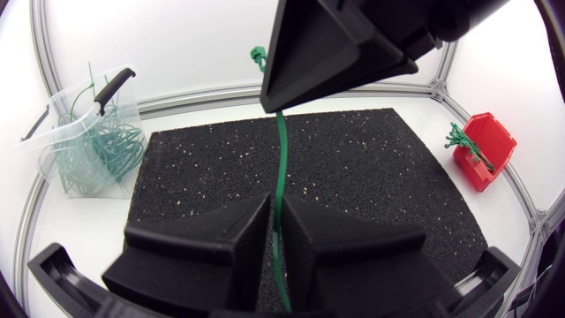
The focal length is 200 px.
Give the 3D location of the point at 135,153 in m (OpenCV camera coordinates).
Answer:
(-0.260, 0.017, 0.311)

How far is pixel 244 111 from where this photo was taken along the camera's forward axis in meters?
0.462

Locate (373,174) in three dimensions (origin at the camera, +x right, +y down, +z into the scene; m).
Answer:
(0.171, 0.052, 0.311)

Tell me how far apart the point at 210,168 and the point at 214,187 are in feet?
0.133

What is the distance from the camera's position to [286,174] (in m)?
0.312

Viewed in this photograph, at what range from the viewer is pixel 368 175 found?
31.1 centimetres

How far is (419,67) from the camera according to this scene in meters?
0.550

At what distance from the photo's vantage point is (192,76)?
0.450 meters

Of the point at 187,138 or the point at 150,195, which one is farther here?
the point at 187,138

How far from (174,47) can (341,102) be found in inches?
17.52

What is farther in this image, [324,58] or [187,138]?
[187,138]

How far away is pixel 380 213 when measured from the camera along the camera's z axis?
256mm

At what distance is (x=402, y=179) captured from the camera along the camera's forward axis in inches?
11.85

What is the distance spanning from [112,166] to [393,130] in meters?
0.557

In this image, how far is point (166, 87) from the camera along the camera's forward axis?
448mm

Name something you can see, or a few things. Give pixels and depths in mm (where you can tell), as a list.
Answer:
- black-handled lid (110,88): 195 mm
- strap (282,159)

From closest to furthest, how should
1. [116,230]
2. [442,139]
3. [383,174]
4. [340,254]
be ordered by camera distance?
[340,254]
[116,230]
[383,174]
[442,139]

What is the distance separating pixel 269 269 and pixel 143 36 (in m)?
0.519
